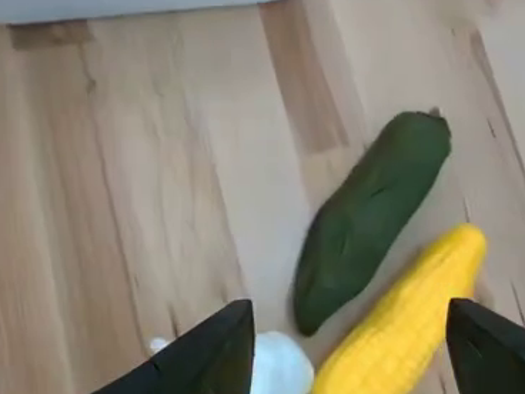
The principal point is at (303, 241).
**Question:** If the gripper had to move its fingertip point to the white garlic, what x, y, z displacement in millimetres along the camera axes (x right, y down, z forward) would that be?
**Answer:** (-25, 40, 74)

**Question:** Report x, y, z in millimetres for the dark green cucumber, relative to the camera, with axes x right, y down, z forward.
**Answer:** (31, -12, 221)

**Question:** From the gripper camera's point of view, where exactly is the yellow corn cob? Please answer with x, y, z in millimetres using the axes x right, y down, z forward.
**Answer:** (42, 41, 210)

